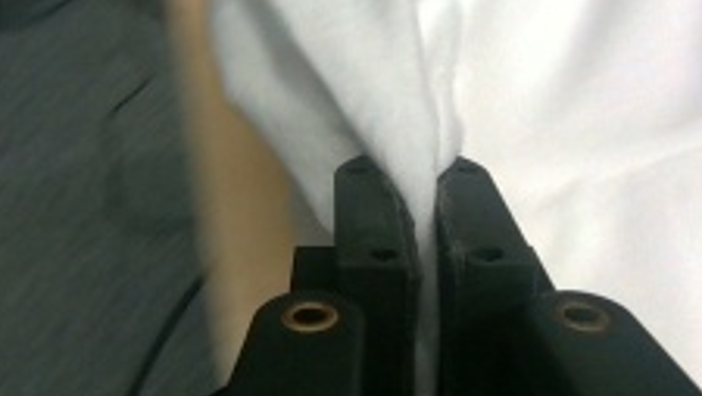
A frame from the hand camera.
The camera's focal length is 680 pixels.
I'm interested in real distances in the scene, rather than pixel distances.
<question>Could you work out the distance between point [700, 279] and point [179, 257]?</question>
<answer>approx. 801 mm</answer>
<question>Depth to point [313, 363], please.</question>
<answer>approx. 65 mm</answer>
<question>Need the camera-distance difference: point [544, 151] minus point [391, 179].</question>
<answer>approx. 144 mm</answer>
